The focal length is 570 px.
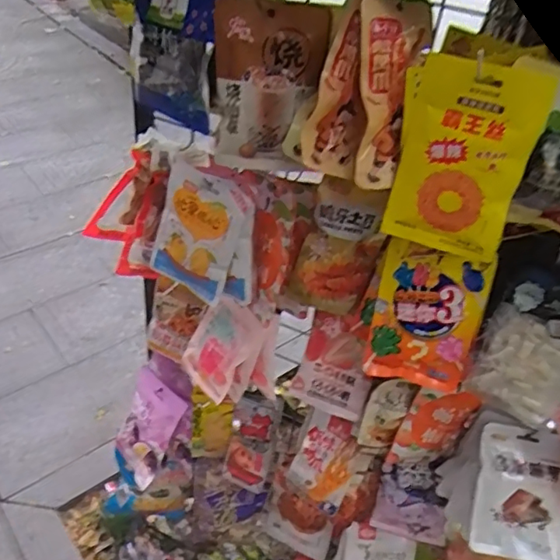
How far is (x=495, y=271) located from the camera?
627mm

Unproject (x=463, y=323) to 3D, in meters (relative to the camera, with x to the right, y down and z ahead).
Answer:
(0.208, 0.049, 0.649)

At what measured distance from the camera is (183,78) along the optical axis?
611 mm

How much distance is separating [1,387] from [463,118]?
1.61m

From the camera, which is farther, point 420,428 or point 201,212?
point 420,428

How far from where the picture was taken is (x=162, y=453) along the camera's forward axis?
0.94 metres

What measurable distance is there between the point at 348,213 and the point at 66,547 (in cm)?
116.3

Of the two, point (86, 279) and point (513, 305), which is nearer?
point (513, 305)

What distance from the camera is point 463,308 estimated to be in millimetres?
641

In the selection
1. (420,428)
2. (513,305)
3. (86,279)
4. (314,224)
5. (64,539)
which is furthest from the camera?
(86,279)

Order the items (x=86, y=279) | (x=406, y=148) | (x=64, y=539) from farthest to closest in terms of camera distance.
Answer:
(x=86, y=279)
(x=64, y=539)
(x=406, y=148)

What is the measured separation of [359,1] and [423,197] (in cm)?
18.9

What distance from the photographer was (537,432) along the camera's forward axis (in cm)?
73.0

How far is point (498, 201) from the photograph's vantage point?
0.52m

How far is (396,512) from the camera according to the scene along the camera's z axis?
0.89m

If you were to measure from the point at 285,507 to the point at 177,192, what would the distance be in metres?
0.64

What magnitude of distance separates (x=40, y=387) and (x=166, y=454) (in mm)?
930

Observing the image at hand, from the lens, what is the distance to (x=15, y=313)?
1.95 metres

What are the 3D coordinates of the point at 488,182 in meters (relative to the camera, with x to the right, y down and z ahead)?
(0.188, -0.088, 0.514)

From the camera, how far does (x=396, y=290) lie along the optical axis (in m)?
0.65

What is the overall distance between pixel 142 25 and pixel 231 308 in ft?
1.28

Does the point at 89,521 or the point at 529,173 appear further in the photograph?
the point at 89,521

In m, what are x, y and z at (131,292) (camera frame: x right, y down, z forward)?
(-0.524, 0.045, 2.034)
